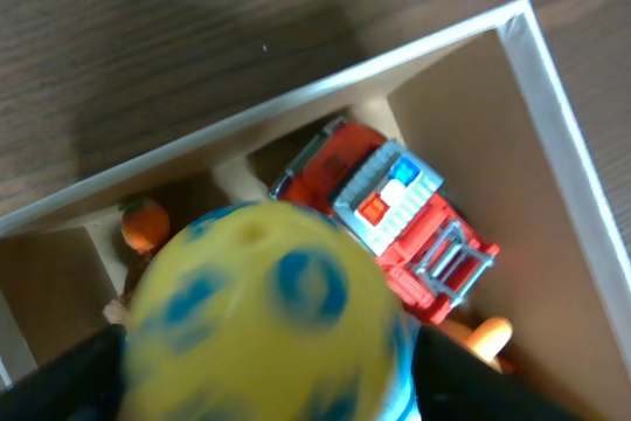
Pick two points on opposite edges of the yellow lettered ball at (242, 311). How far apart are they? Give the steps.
Real span ~ 6.2 cm
Edge pixels: (132, 311), (397, 311)
Span in the image = 397 - 132 = 265 px
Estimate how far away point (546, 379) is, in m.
0.185
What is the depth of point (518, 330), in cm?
18.9
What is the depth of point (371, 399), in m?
0.077
